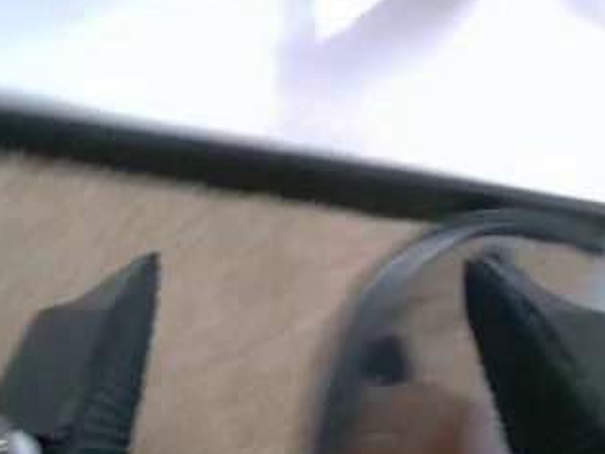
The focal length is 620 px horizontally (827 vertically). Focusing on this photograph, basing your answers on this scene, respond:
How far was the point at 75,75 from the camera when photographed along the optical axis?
0.501m

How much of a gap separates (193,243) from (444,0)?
25.7 cm

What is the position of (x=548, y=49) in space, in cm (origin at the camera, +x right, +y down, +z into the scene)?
(20.5, -11.0, 54.7)

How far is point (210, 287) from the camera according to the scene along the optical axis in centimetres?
54.4

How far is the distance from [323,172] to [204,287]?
14.0 cm

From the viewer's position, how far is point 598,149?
63.9 cm

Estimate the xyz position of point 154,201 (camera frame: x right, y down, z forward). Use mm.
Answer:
(-135, -17, 566)

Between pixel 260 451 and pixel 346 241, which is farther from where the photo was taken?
pixel 346 241

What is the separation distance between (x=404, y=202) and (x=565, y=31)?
18.0 cm

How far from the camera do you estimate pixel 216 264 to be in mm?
557

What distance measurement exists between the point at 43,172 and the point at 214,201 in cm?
15.3

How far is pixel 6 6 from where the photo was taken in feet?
1.493

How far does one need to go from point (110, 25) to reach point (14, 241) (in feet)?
0.517

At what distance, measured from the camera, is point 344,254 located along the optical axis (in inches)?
23.64

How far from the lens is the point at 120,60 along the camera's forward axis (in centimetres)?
49.8

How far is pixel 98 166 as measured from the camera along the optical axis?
553mm

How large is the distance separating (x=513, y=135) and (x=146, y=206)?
0.346 m

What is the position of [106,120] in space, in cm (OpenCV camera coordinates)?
(-16.7, -6.7, 53.1)

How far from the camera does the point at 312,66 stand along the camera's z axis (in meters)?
0.527
